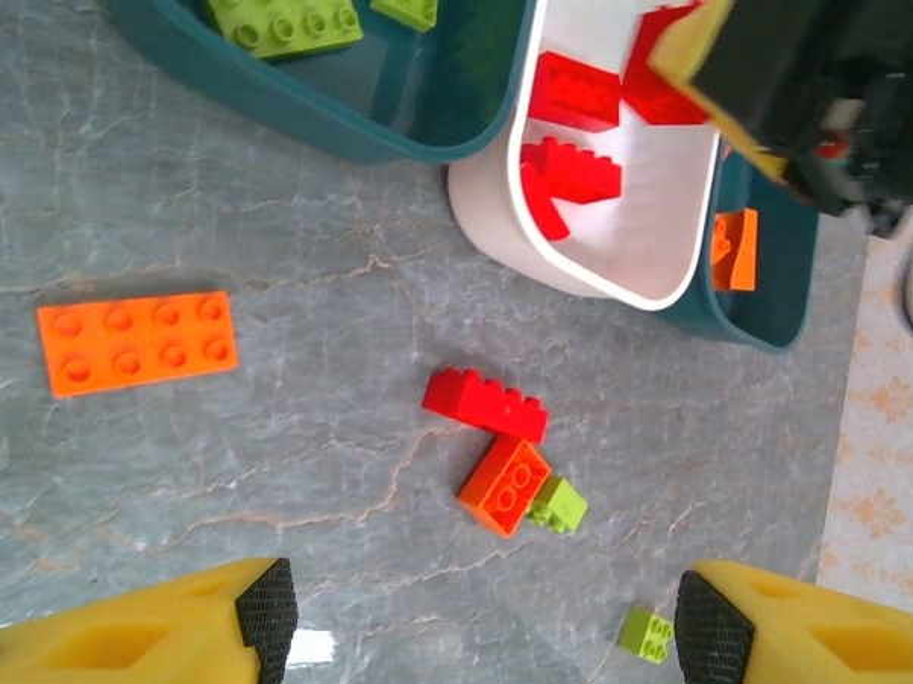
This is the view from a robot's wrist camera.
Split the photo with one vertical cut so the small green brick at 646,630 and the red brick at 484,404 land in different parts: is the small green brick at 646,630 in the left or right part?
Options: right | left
right
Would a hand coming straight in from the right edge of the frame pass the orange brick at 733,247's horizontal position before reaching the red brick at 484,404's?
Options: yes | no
yes
